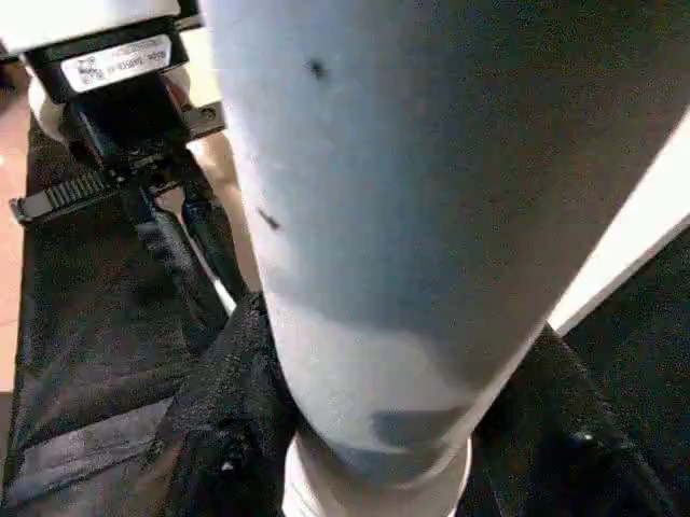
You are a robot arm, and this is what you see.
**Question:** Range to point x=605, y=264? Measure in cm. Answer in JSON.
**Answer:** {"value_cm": 23.5}

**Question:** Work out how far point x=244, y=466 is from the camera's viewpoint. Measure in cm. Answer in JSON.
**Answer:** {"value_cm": 6.4}

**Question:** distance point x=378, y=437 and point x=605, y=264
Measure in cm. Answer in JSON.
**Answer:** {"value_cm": 21.5}

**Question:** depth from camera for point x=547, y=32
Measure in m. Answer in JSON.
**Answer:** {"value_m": 0.033}

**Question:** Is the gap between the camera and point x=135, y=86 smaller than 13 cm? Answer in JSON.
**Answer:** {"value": false}

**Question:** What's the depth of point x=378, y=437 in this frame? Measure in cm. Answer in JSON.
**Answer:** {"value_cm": 7.4}

